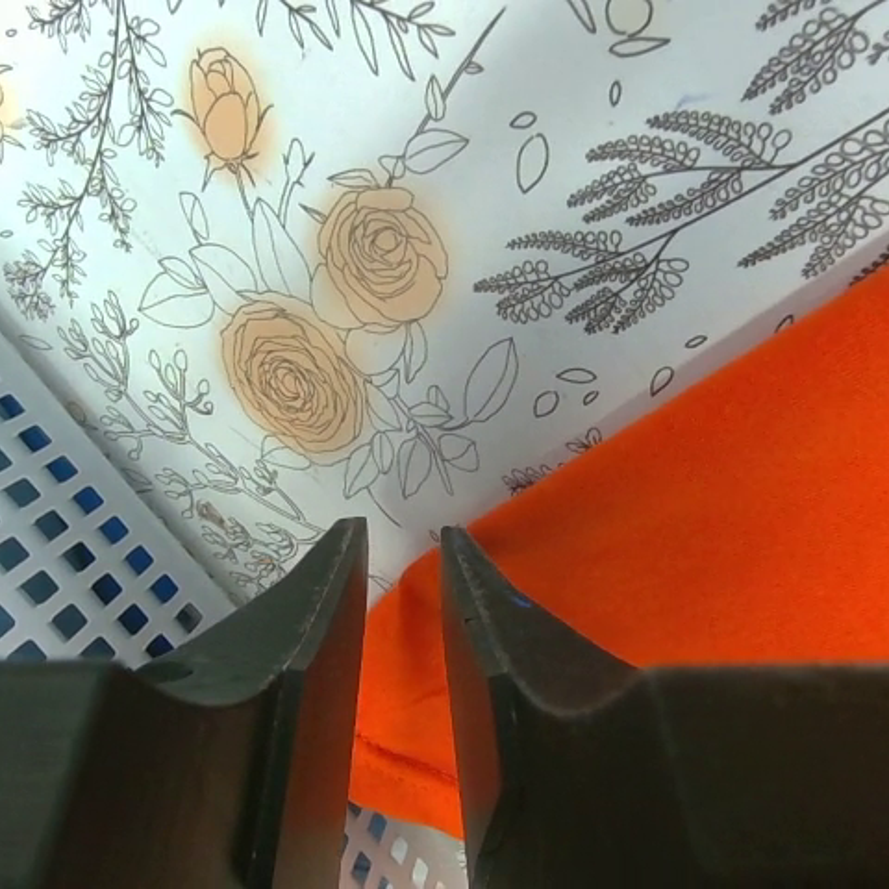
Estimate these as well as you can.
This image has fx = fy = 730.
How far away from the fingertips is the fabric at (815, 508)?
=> Approx. 7.6 cm
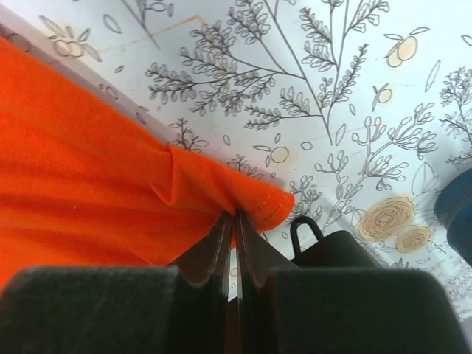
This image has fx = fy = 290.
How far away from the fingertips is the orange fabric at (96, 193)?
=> Approx. 6.5 cm
